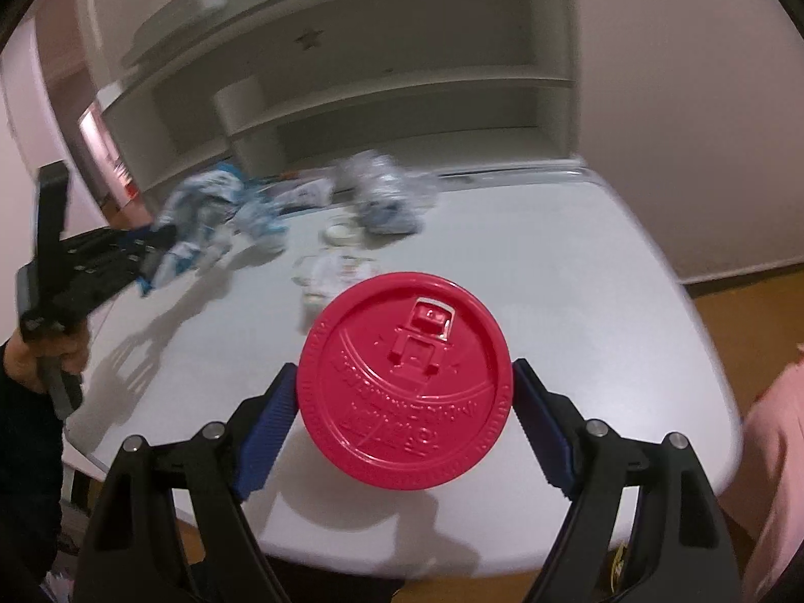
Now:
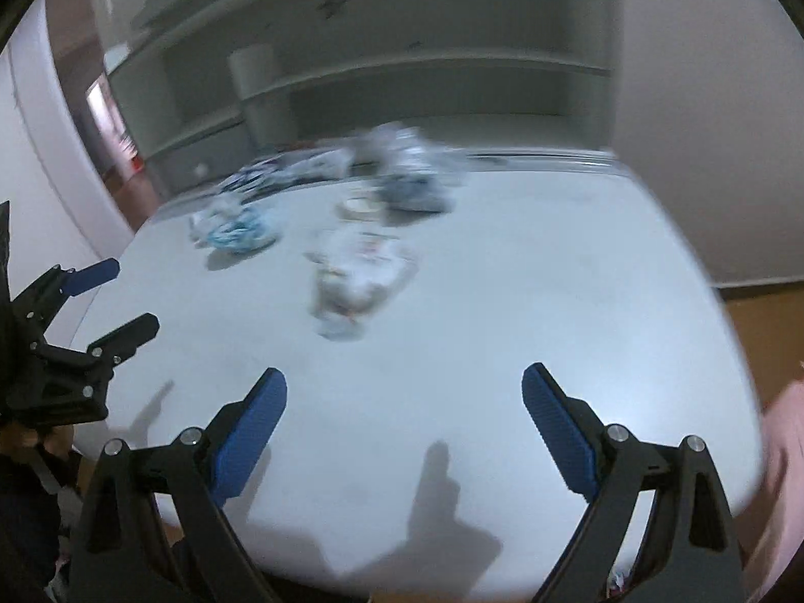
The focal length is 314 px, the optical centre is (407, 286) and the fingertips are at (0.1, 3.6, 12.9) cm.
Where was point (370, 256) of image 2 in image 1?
[349, 278]
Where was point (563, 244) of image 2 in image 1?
[528, 253]
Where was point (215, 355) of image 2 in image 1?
[217, 372]
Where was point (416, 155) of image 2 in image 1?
[388, 182]
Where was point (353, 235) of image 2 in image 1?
[334, 259]
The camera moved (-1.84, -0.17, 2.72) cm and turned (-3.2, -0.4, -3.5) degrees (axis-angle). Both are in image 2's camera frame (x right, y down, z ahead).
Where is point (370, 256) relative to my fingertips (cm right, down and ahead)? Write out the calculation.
Match in image 1: (349, 278)
Lens distortion: small
Without the rotation = (349, 278) rotated by (3.2, 0.4, 3.5) degrees = (352, 257)
Disparity in x = 352 − 370 = -18 px
Pixels from centre = 352 − 407 = -55 px
Depth = (focal length × move right − pixels from centre × move ahead) ÷ disparity = (314 × (-1.84) − (-55) × 2.72) ÷ (-18) = (-577.76 − (-149.6)) ÷ (-18) = -428.16 ÷ (-18) = 23.8 cm
Right of the camera = (x − centre x) × depth ÷ focal length = (370 − 407) × 23.8 ÷ 314 = -2.8 cm
Down from the camera = (y − centre y) × depth ÷ focal length = (256 − 286) × 23.8 ÷ 314 = -2.3 cm
From the fingertips = (right, down, depth) − fingertips = (-2.8, -2.3, 23.8) − (0.1, 3.6, 12.9) = (-2.9, -5.9, 10.9) cm
Between the fingers? no
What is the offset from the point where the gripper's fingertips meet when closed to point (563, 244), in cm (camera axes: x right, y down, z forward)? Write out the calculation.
Match in image 1: (528, 253)
Lens distortion: too large to triangulate
Estimated depth ≈ 24.5 cm
Right of the camera ≈ 13.5 cm
Down from the camera ≈ -3.7 cm
From the fingertips = (right, down, depth) − fingertips = (13.5, -3.7, 24.5) − (0.1, 3.6, 12.9) = (13.4, -7.3, 11.6) cm
Between the fingers? no
